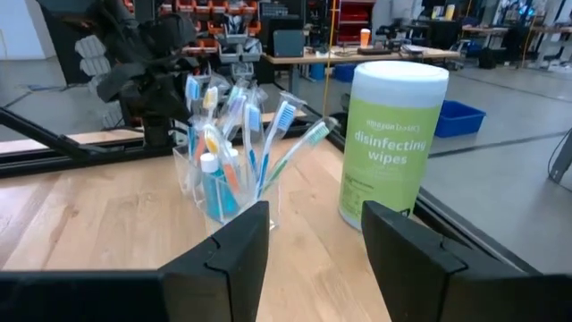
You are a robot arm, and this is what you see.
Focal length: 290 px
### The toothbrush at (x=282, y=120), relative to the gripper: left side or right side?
left

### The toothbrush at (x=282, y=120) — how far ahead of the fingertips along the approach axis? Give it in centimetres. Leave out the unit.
21.7

